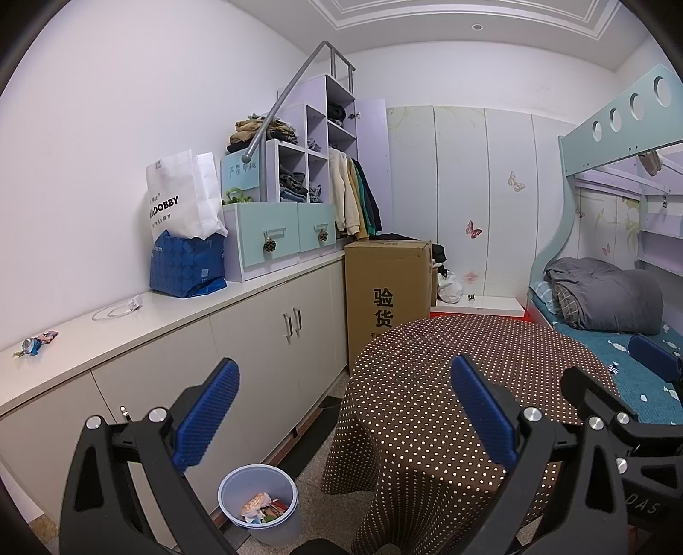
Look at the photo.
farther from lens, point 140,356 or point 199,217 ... point 199,217
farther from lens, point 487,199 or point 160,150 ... point 487,199
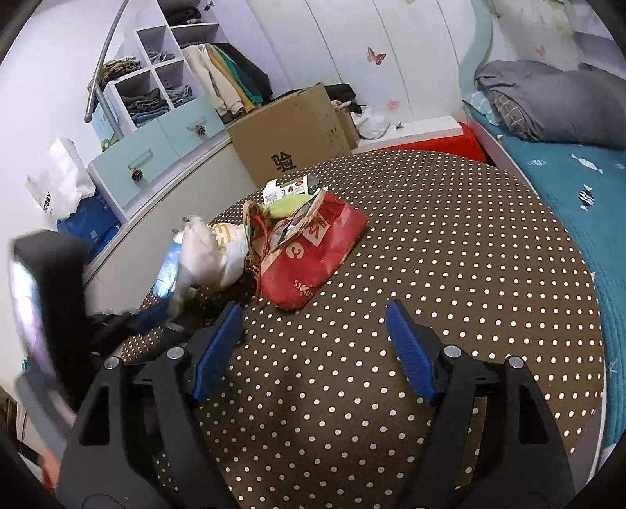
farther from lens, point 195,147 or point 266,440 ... point 195,147
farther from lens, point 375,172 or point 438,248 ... point 375,172
